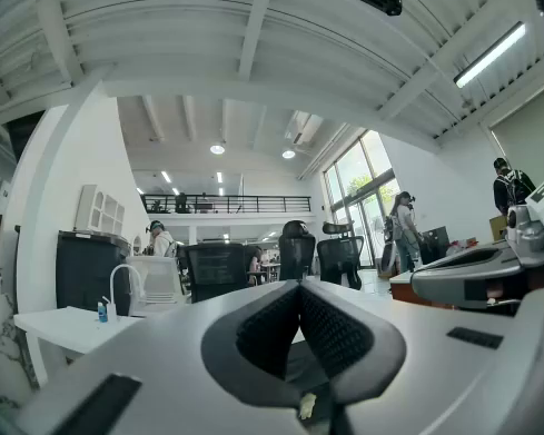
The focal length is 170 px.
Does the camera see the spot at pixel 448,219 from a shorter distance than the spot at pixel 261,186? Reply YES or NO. YES
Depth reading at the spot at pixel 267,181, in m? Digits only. 6.86
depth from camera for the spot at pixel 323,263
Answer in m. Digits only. 1.55
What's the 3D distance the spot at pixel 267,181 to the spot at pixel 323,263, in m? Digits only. 5.68
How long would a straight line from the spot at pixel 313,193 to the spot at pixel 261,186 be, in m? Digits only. 2.16
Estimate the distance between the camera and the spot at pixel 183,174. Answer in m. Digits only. 6.56
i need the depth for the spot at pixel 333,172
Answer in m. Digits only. 6.04
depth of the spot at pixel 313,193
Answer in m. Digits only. 6.86
